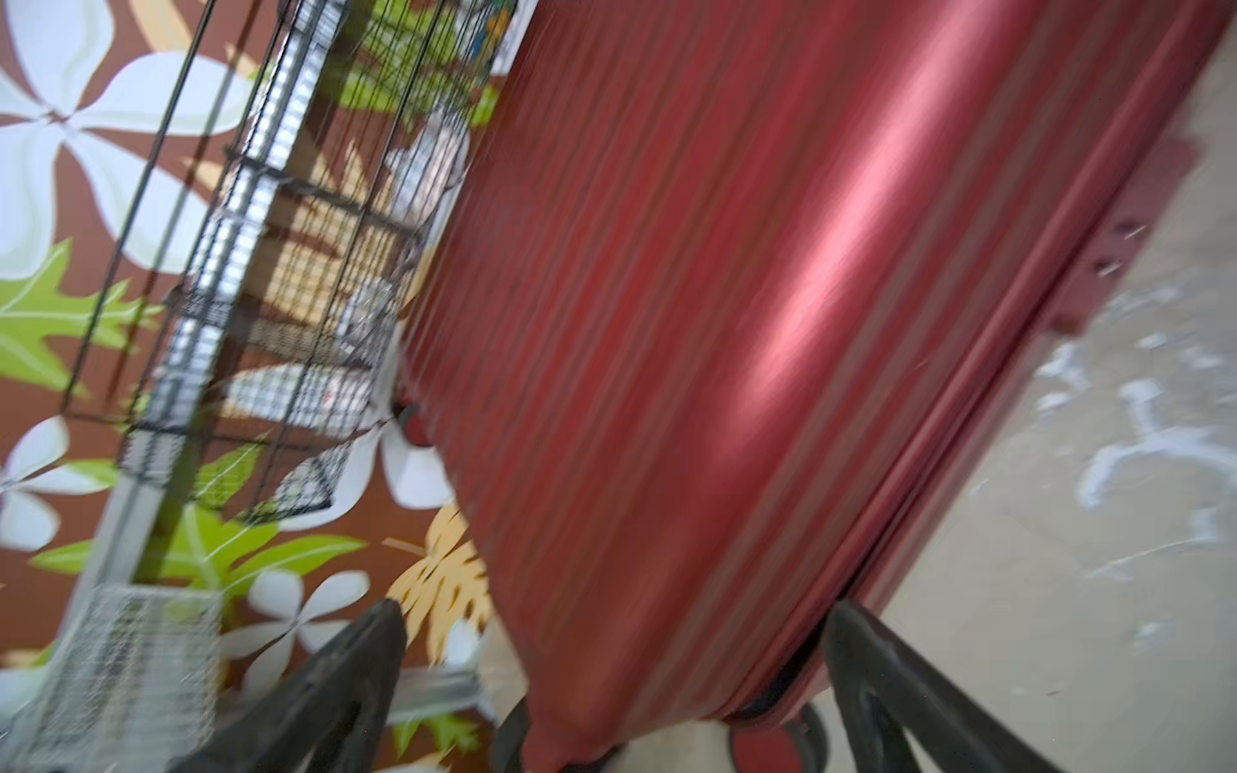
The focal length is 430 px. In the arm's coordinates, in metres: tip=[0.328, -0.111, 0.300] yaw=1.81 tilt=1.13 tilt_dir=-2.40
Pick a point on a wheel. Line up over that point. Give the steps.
Wheel: at (796, 742)
Going straight down, the gripper lands at: (942, 611)
Offset right in the picture ≈ -0.092 m
Offset up in the picture ≈ -0.071 m
Picture right, in the arm's axes = (cos(yaw), sin(yaw)) = (cos(1.81), sin(1.81)) = (-0.237, 0.972)
Picture up, in the arm's axes = (-sin(yaw), cos(yaw)) = (-0.972, -0.237)
Move = offset right * picture right + offset up * picture up = -0.092 * (-0.237, 0.972) + (-0.071) * (-0.972, -0.237) = (0.091, -0.073) m
Target = tip + move = (0.328, -0.111) + (0.091, -0.073) = (0.419, -0.184) m
Distance to move = sqrt(0.091^2 + (-0.073)^2) = 0.117 m
Lined up before the move (within 0.02 m)? 0.117 >= 0.02, so no
